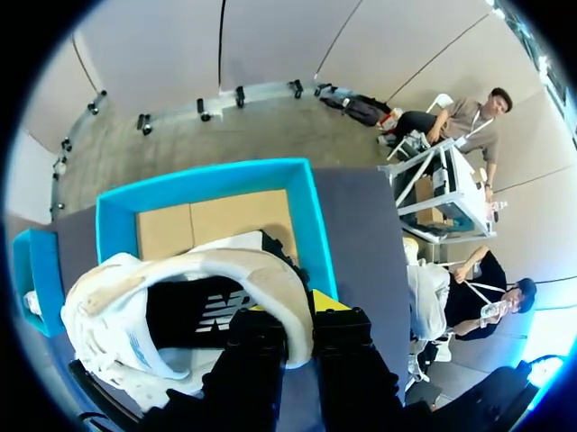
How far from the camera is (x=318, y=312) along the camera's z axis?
90 mm

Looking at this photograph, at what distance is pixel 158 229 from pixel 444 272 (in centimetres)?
127.5

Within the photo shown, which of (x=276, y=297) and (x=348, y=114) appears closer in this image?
(x=276, y=297)

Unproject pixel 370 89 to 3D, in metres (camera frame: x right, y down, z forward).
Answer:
(0.670, -1.279, 1.423)

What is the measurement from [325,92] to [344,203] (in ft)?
5.147

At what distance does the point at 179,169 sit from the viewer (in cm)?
104.6

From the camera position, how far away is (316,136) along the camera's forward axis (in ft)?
4.545

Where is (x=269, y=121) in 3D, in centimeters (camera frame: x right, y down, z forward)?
(-24.1, -76.7, 129.1)

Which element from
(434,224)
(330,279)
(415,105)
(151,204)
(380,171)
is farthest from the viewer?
(415,105)

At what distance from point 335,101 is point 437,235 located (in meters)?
1.551

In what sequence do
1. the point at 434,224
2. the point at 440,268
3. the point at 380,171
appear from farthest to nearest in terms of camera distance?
the point at 434,224
the point at 440,268
the point at 380,171

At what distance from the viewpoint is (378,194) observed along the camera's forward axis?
0.497m

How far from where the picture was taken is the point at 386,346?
1.414 ft

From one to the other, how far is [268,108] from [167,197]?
4.398ft

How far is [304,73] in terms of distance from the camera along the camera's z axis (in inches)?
47.80

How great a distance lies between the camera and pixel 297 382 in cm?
34.8

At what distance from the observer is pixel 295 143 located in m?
1.317

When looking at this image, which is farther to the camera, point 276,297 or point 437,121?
point 437,121

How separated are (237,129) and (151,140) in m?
0.693

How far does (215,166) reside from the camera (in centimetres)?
24.4

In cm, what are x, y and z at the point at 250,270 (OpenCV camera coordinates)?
(-2.6, 2.5, 9.4)

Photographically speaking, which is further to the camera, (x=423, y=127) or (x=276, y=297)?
(x=423, y=127)

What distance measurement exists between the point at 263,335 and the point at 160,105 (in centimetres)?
159.5
